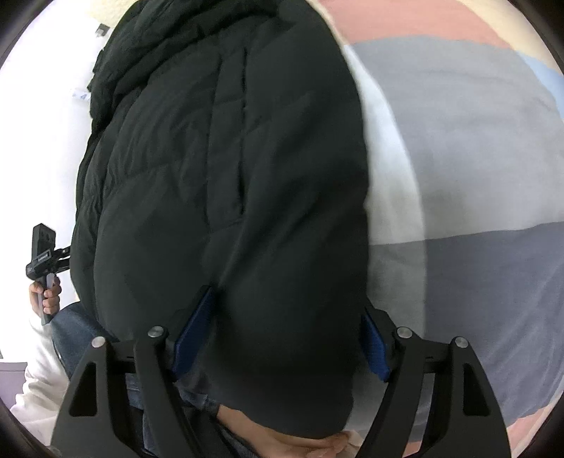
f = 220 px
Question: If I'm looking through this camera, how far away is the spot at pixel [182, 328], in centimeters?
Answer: 7.3 cm

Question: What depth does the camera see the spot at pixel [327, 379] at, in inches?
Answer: 3.4 in

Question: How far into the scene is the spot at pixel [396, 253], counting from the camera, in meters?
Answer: 0.098 m

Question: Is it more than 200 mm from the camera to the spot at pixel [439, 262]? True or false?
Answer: false

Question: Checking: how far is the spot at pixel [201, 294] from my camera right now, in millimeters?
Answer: 98 mm

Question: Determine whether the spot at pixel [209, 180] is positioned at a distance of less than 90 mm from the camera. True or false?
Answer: false

